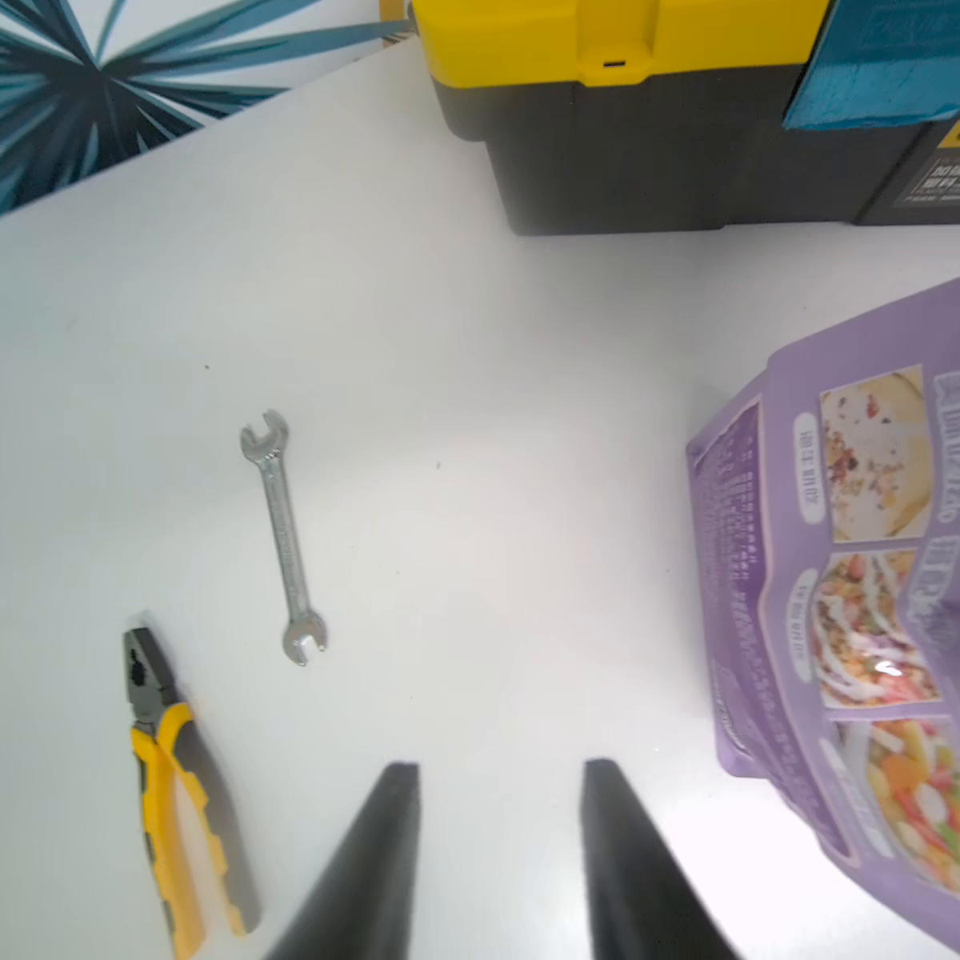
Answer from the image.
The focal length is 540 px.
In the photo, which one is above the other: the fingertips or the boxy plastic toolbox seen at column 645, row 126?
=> the boxy plastic toolbox seen at column 645, row 126
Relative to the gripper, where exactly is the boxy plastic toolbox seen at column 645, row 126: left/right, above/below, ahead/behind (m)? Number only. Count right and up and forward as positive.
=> [0.065, 0.111, 0.214]
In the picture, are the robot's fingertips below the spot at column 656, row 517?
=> yes
